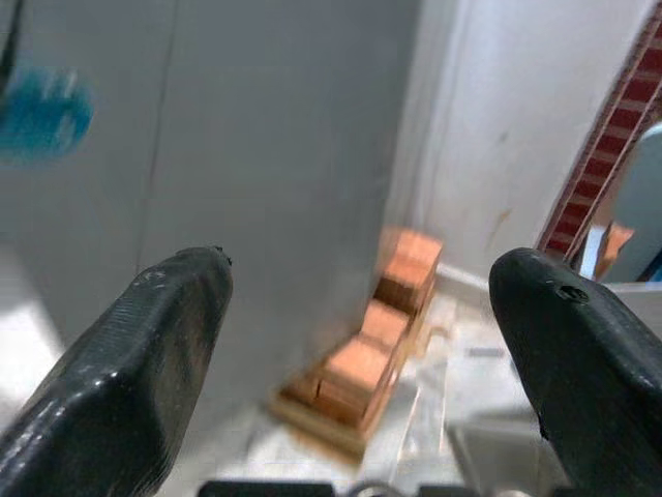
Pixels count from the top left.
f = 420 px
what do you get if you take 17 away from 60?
43
Say the depth of the spot at pixel [605, 238]. Give it in cm. Leave out the unit.
96.8
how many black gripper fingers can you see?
two
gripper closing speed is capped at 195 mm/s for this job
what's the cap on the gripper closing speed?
195 mm/s
Depth of the bricks located at [361, 362] from the viewer (cm)? Leave out the unit.
81.9
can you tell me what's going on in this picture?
two black gripper fingers are in front of a blurry scene with a big grey panel, a wooden tray of orange-brown blocks on a pale floor, and a white wall behind.
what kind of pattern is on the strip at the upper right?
dark red bricks with pale lines
